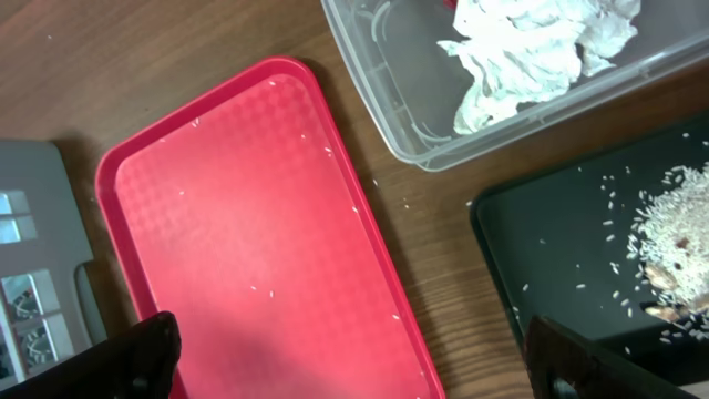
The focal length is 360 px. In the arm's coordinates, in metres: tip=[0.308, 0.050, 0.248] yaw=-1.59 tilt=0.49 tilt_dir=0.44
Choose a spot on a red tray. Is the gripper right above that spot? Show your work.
Red tray: pixel (247, 238)
Going straight down, the gripper lands at: (413, 236)
Gap right in the image ≈ -0.177 m
Gap up in the image ≈ -0.007 m
Image right, in the arm's axes = (cos(yaw), sin(yaw)) = (cos(-1.59), sin(-1.59)) = (-0.019, -1.000)
Image up, in the arm's axes = (-sin(yaw), cos(yaw)) = (1.000, -0.019)
Move = gap right × image right + gap up × image up = -0.177 × (-0.019, -1.000) + (-0.007) × (1.000, -0.019) = (-0.004, 0.177) m
Target = tip + move = (0.308, 0.050) + (-0.004, 0.177) = (0.304, 0.227) m
Length of the move = √((-0.004)² + 0.177²) = 0.177 m
Lined up (within 0.02 m)? 0.177 ≥ 0.02, so no
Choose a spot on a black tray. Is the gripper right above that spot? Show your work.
Black tray: pixel (540, 215)
Going straight down, the gripper lands at: (413, 236)
Gap right in the image ≈ 0.112 m
Gap up in the image ≈ 0.021 m
Image right, in the arm's axes = (cos(yaw), sin(yaw)) = (cos(-1.59), sin(-1.59)) = (-0.019, -1.000)
Image up, in the arm's axes = (-sin(yaw), cos(yaw)) = (1.000, -0.019)
Move = gap right × image right + gap up × image up = 0.112 × (-0.019, -1.000) + 0.021 × (1.000, -0.019) = (0.019, -0.112) m
Target = tip + move = (0.308, 0.050) + (0.019, -0.112) = (0.327, -0.062) m
Length of the move = √(0.019² + (-0.112)²) = 0.114 m
Lined up (within 0.02 m)? 0.114 ≥ 0.02, so no
